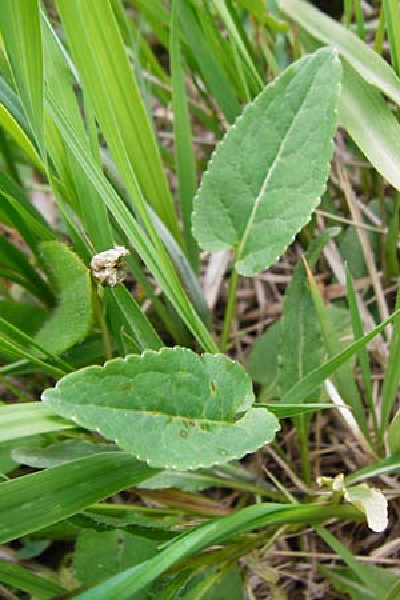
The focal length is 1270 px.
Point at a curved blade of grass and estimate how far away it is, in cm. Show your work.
Location: (134, 232)
Opposite edges: (46, 99), (214, 350)
Apparent size = √((214 − 46)² + (350 − 99)²) = 302 px
Real size ≈ 7.4 cm
Depth = focal length × real size ÷ apparent size = 1270 × 7.4 ÷ 302 = 31.1 cm
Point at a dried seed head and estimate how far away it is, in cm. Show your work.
Location: (110, 266)
Opposite edges: (99, 282), (123, 247)
Apparent size = √((123 − 99)² + (282 − 247)²) = 42 px
Real size ≈ 1.0 cm
Depth = focal length × real size ÷ apparent size = 1270 × 1.0 ÷ 42 = 30.2 cm
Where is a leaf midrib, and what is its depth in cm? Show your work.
Location: (272, 170)
Opposite edges: (236, 262), (316, 71)
Apparent size = √((316 − 236)² + (262 − 71)²) = 207 px
Real size ≈ 5.5 cm
Depth = focal length × real size ÷ apparent size = 1270 × 5.5 ÷ 207 = 33.7 cm
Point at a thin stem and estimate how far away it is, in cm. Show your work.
Location: (230, 307)
Opposite edges: (223, 351), (235, 255)
Apparent size = √((235 − 223)² + (351 − 255)²) = 97 px
Real size ≈ 2.7 cm
Depth = focal length × real size ÷ apparent size = 1270 × 2.7 ÷ 97 = 35.4 cm
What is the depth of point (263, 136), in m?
0.338
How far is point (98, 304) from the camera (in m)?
0.328
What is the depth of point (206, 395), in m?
0.297
